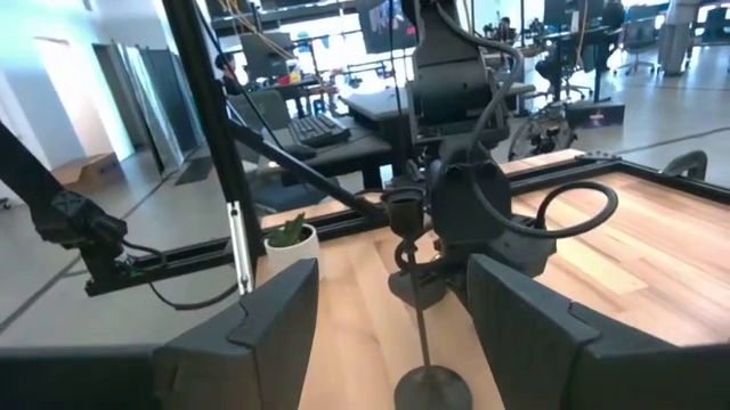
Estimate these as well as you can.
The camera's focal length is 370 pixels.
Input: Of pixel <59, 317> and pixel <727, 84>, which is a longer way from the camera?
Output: Pixel <727, 84>.
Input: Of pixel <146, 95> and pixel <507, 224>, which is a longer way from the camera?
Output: Pixel <146, 95>.
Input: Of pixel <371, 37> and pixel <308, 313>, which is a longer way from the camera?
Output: Pixel <371, 37>.
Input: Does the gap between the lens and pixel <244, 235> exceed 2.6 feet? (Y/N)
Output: N.
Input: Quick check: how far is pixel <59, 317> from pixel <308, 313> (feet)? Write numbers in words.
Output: Nine feet.
